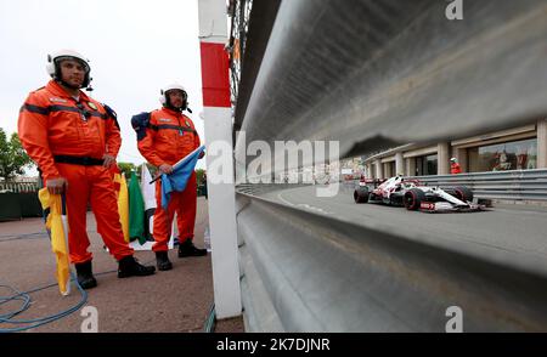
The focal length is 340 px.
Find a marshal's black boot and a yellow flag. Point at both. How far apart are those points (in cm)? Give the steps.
Marshal's black boot: pixel (133, 268), depth ~ 237.8 cm
Yellow flag: pixel (57, 237), depth ~ 207.8 cm
Difference in the image plane ~ 43.4 cm
Depth difference = 237.8 - 207.8 = 30.0 cm
Straight-line distance = sqrt(difference in the image plane**2 + depth difference**2) = sqrt(43.4**2 + 30.0**2) = 52.8 cm
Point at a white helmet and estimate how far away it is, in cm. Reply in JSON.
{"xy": [65, 56], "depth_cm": 232.6}
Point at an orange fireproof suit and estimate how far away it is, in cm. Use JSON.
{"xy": [77, 160], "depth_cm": 235.0}
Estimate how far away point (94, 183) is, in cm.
244.9
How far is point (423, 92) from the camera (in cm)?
61.5
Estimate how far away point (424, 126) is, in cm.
61.1
